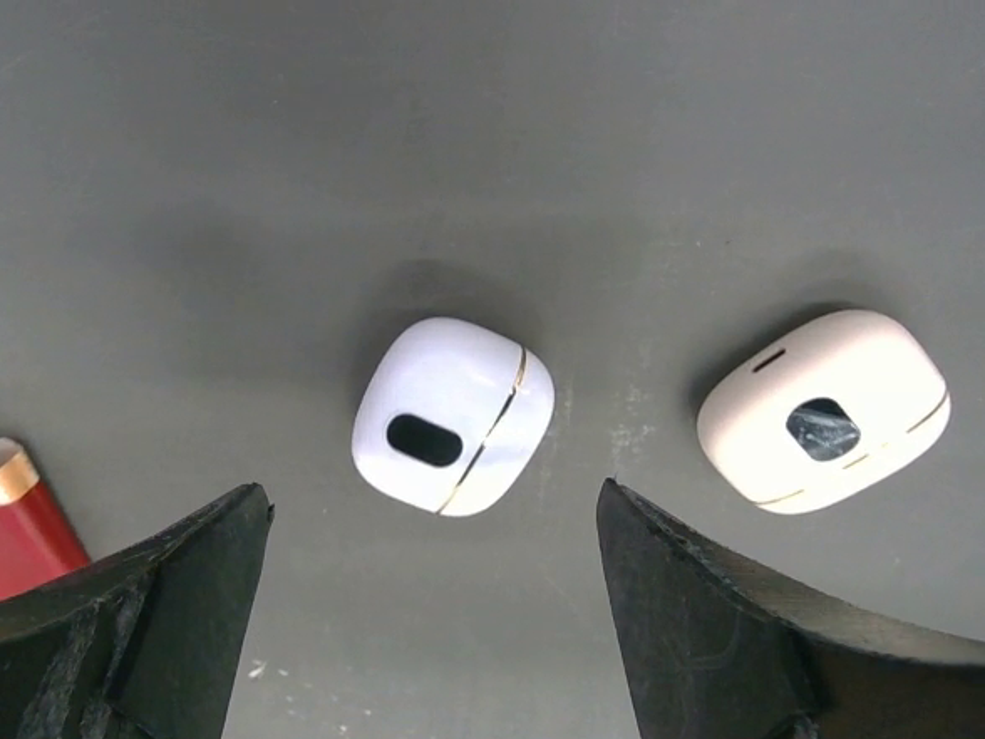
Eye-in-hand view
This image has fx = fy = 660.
1. how far do the fingers have to go forward to get to the pale pink case seen at <825, 408>
Approximately 1.5cm.
2. Give me the fingertip distance to the white case seen at <454, 416>.
Approximately 2.0cm.
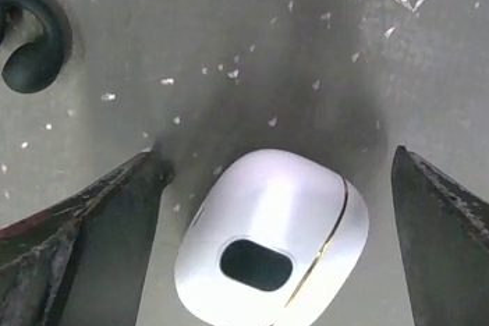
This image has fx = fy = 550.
3. Give me the fingertip distance to the white case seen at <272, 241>.
Approximately 2.1cm.
